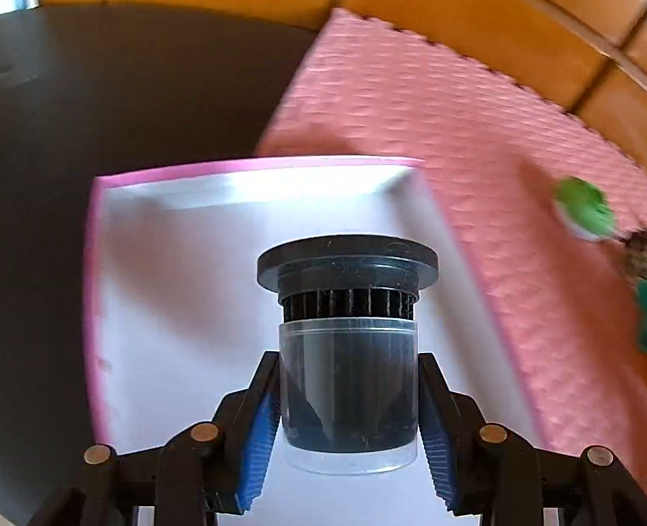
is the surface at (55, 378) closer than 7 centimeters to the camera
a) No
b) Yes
a
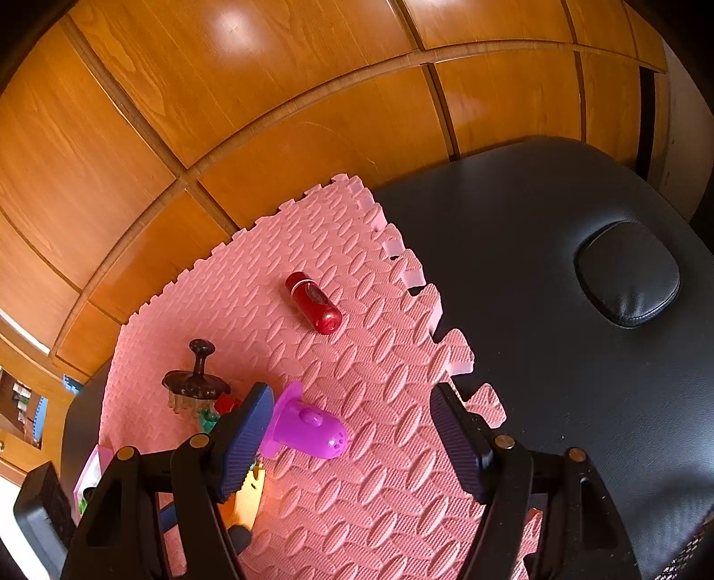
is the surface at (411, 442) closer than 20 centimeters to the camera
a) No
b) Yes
b
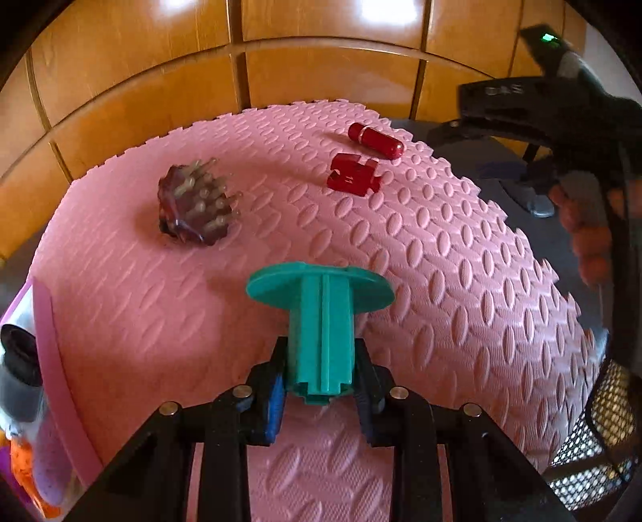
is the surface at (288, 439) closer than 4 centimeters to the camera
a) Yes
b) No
b
